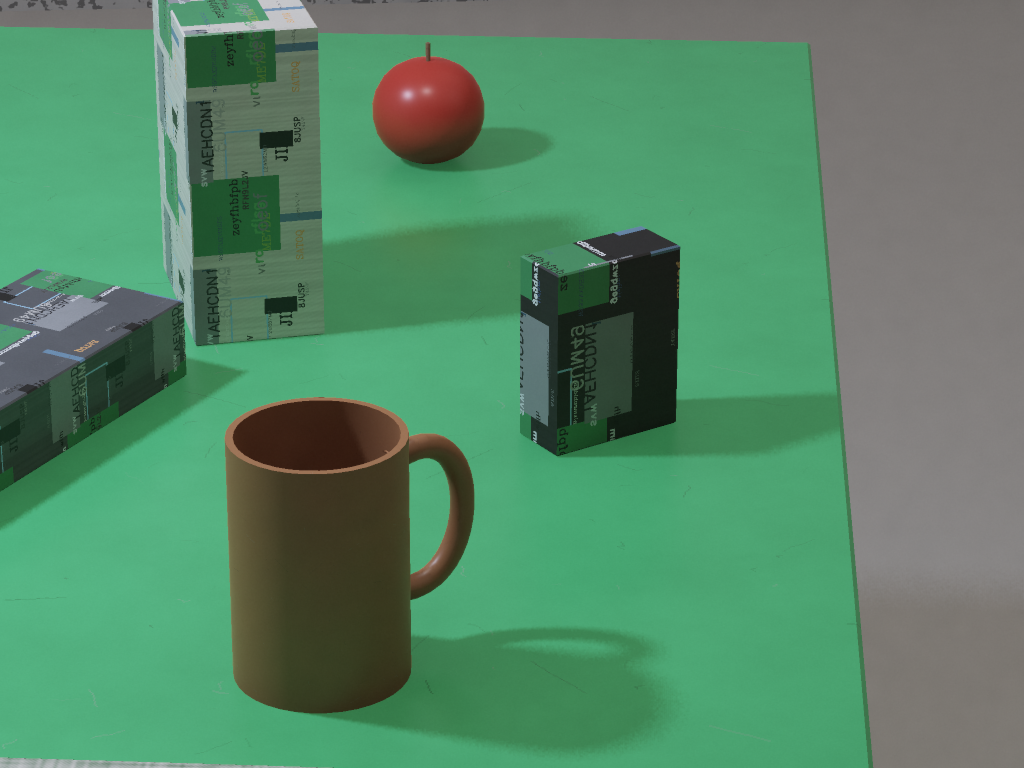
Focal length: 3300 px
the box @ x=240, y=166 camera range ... 1.55 m.
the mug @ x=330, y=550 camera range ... 1.23 m.
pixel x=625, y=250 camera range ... 1.46 m.
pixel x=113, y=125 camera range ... 1.87 m.
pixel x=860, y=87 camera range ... 3.98 m.
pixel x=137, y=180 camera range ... 1.79 m.
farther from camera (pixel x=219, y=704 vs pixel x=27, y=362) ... Pixel x=27, y=362.
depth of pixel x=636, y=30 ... 4.18 m.
